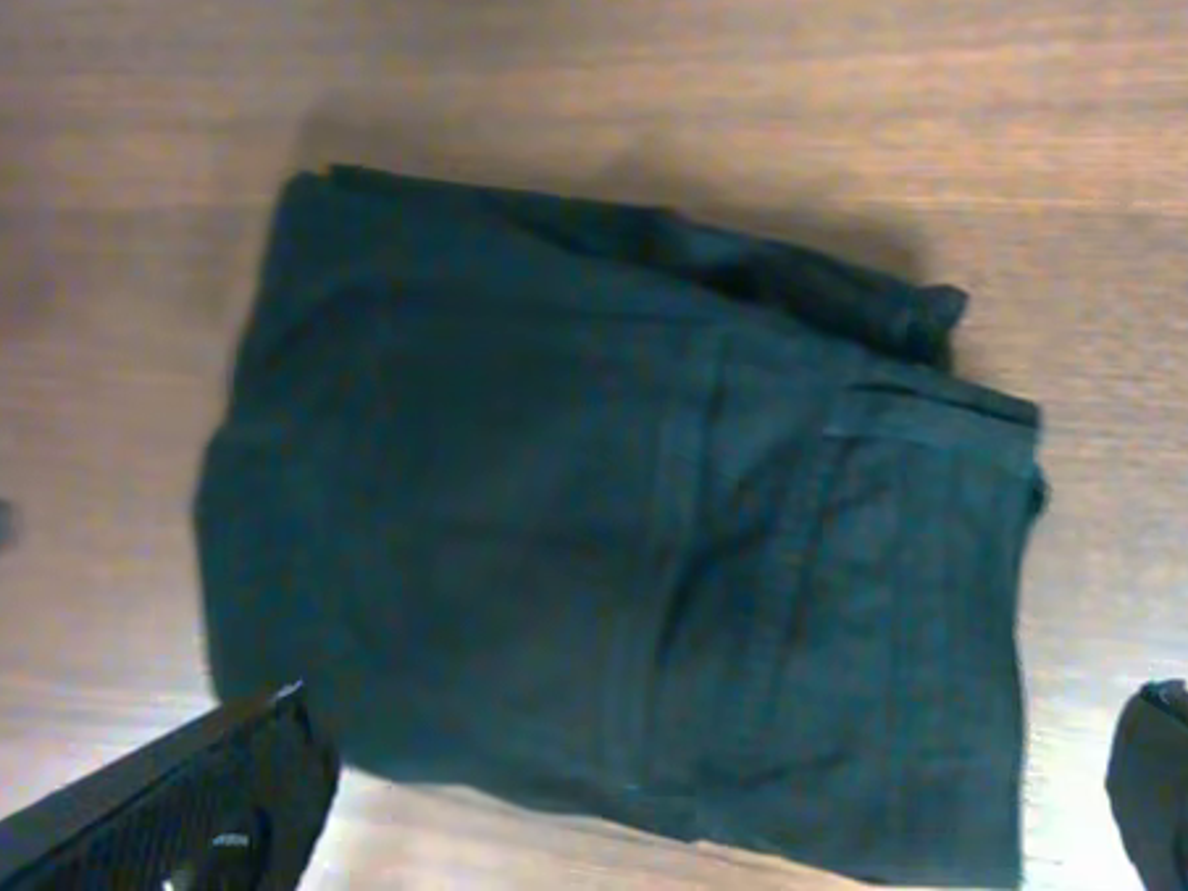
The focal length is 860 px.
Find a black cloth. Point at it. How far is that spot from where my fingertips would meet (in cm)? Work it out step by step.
Where the fingertips would meet: pixel (718, 728), depth ≈ 9.5 cm
Black cloth: pixel (618, 498), depth ≈ 27.4 cm
Forward = object depth - fingertip depth = 27.4 - 9.5 = 17.9 cm
Right of the fingertips ≈ -3.2 cm
Down from the fingertips ≈ -0.8 cm
Total distance = √(forward² + right² + down²) = √(17.9² + (-3.2)² + (-0.8)²) = 18.2 cm
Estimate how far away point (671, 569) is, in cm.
26.9
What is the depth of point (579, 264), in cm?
29.5
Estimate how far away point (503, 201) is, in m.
0.333
